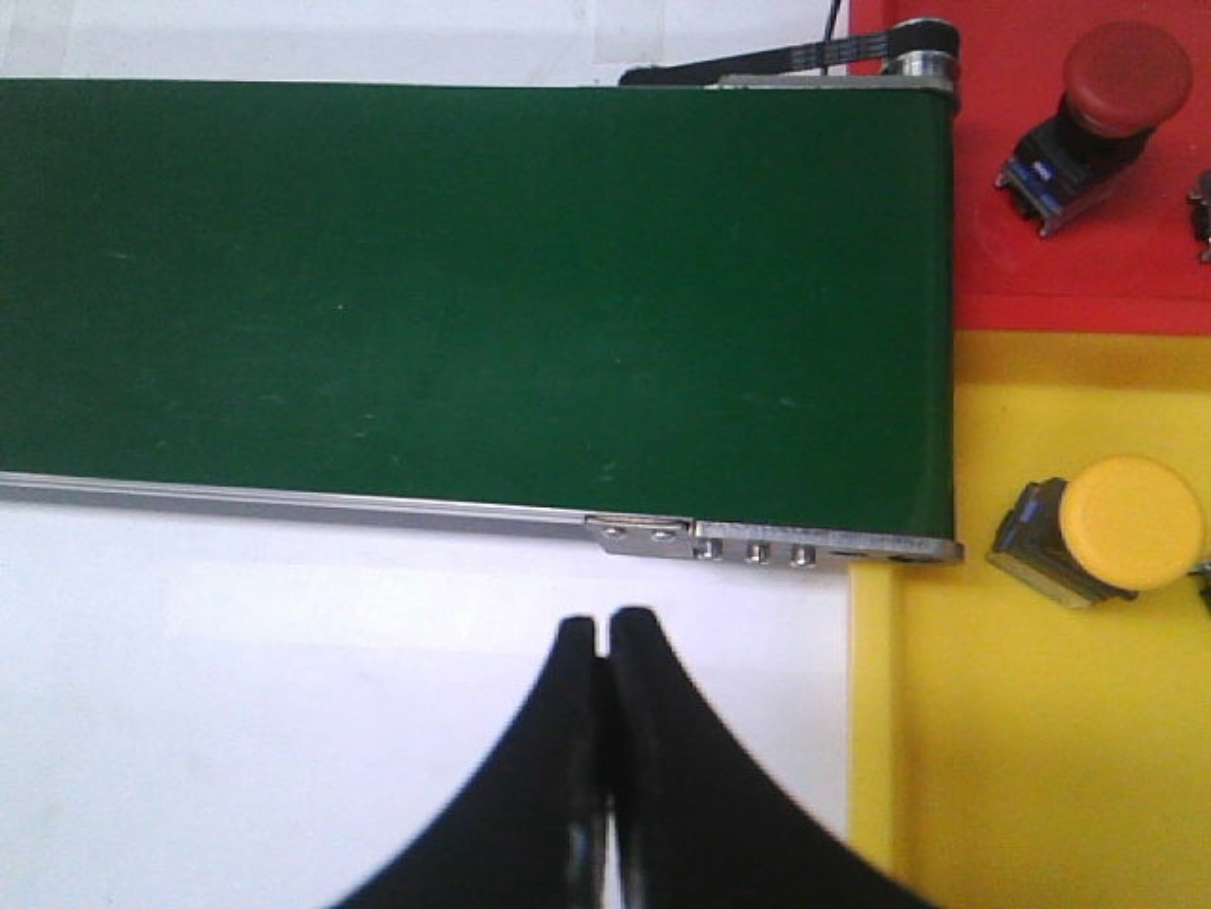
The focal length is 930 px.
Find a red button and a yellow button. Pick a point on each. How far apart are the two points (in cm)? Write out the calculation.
Red button: pixel (1128, 76), depth ≈ 29.4 cm
Yellow button: pixel (1132, 529), depth ≈ 26.1 cm
Gap across the image ≈ 13.9 cm
Depth gap = 29.4 - 26.1 = 3.3 cm
Distance = sqrt(gap across the image^2 + depth gap^2) = sqrt(13.9^2 + 3.3^2) = 14.3 cm
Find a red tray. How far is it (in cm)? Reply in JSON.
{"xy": [1121, 269], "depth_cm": 35.8}
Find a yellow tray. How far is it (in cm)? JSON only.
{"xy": [1032, 733], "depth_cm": 32.0}
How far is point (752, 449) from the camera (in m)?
0.287
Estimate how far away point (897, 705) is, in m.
0.306
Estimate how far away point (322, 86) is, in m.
0.332
